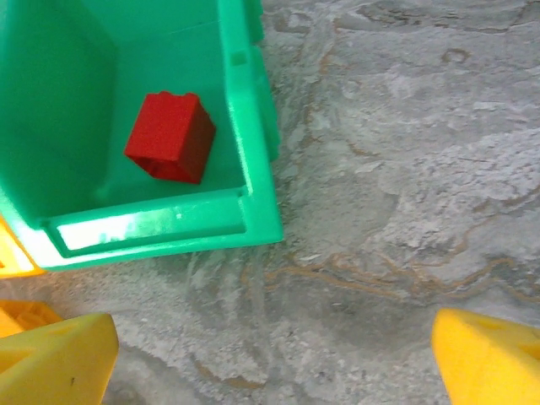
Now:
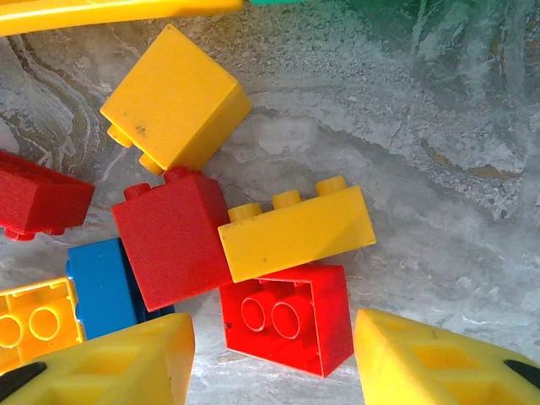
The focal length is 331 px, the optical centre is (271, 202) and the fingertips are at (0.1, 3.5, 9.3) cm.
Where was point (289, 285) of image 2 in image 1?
out of view
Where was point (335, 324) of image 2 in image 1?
out of view
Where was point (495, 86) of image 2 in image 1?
[244, 309]
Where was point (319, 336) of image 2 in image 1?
out of view
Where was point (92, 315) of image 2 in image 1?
out of view
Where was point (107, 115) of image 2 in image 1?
out of view
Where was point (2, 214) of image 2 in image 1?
out of view
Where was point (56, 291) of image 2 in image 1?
out of view
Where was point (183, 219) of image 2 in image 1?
out of view
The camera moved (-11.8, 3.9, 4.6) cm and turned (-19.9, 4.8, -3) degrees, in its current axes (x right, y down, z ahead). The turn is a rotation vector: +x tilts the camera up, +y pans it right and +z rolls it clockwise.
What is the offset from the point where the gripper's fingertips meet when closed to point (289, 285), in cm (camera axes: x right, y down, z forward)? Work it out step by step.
In image 1: out of view, so can't triangulate
Depth by eye ≈ 12.2 cm
Right of the camera = (x − centre x) × depth ÷ focal length = (289 − 271) × 12.2 ÷ 331 = 0.7 cm
Down from the camera = (y − centre y) × depth ÷ focal length = (285 − 202) × 12.2 ÷ 331 = 3.1 cm
Offset = (right, down, depth) − fingertips = (0.7, 3.1, 12.2) − (0.1, 3.5, 9.3) = (0.6, -0.4, 2.9) cm
Would the fingertips close on that exact spot? no
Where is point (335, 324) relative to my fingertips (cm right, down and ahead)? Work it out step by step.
In image 1: out of view, so can't triangulate
Depth by eye ≈ 11.7 cm
Right of the camera = (x − centre x) × depth ÷ focal length = (335 − 271) × 11.7 ÷ 331 = 2.3 cm
Down from the camera = (y − centre y) × depth ÷ focal length = (324 − 202) × 11.7 ÷ 331 = 4.3 cm
Offset = (right, down, depth) − fingertips = (2.3, 4.3, 11.7) − (0.1, 3.5, 9.3) = (2.2, 0.8, 2.4) cm
Would the fingertips close on that exact spot? no
